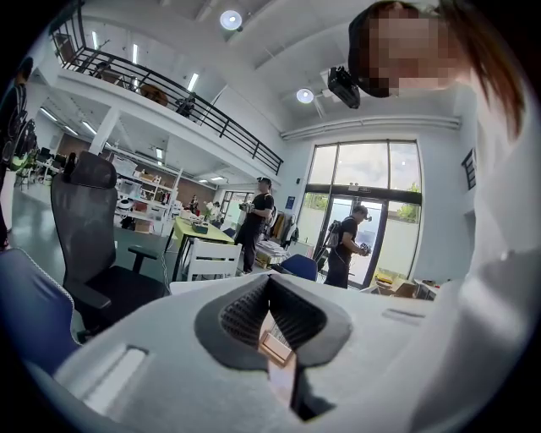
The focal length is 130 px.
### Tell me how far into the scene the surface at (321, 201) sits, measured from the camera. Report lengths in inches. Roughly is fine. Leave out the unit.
156

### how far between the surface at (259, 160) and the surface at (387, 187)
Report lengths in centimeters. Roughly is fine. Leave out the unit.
415

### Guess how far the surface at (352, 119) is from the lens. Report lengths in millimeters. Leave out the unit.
3010

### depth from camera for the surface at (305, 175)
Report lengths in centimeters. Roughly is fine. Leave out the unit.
431

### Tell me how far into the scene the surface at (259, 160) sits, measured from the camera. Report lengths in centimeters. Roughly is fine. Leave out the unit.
438

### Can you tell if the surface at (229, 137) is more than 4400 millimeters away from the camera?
No.

